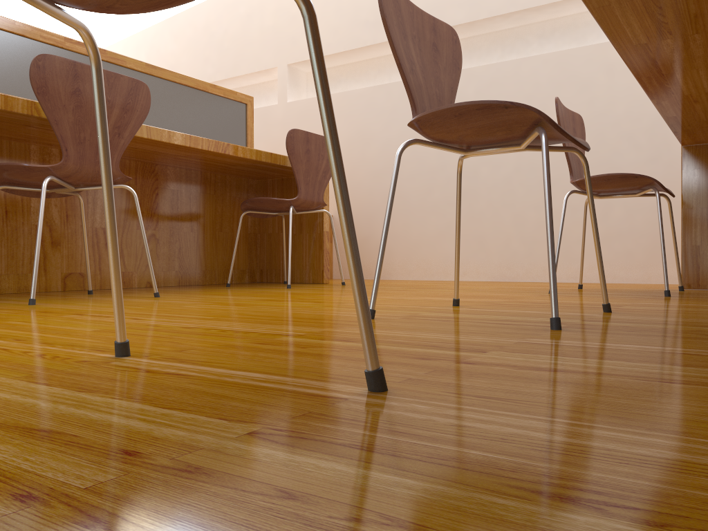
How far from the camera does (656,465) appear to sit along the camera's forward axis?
13.3 inches

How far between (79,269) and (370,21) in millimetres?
2388

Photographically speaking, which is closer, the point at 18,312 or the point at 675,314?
the point at 675,314

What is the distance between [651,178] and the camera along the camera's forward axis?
198 centimetres

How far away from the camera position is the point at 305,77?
14.4 ft

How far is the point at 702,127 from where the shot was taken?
206cm

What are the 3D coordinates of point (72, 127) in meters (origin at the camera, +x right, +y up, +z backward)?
(-0.81, 0.40, -1.76)

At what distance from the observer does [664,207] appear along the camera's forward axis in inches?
115

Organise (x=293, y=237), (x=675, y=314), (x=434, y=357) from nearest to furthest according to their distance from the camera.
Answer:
(x=434, y=357)
(x=675, y=314)
(x=293, y=237)

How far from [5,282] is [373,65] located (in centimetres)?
271

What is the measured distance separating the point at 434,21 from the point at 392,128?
91.8 inches

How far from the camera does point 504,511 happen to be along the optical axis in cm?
28

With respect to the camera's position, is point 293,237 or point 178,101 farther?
point 293,237

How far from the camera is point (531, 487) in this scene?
307mm

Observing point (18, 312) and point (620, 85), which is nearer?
point (18, 312)

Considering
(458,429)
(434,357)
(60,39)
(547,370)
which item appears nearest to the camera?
(458,429)

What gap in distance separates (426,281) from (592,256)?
0.87 meters

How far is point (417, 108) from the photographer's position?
1285mm

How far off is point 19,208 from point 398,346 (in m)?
1.97

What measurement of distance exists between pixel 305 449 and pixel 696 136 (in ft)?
7.54

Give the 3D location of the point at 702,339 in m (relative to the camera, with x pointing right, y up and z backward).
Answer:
(0.50, -0.11, -0.87)

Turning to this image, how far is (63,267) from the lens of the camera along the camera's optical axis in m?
2.42

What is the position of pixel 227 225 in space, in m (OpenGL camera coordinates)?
(-0.65, 0.20, -3.16)
